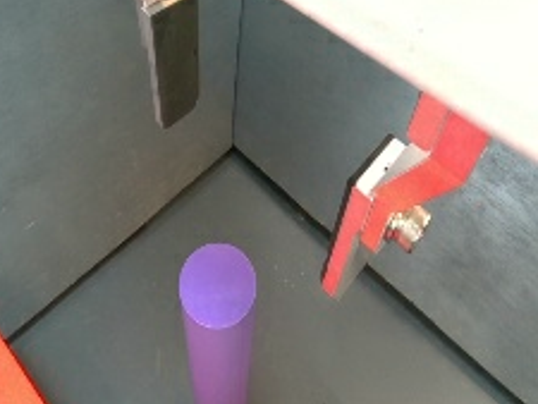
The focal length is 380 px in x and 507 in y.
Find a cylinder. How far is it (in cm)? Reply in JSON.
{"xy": [218, 285], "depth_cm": 15.6}
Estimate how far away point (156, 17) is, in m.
0.13
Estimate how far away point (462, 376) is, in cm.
29.8
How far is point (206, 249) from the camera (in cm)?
16.5
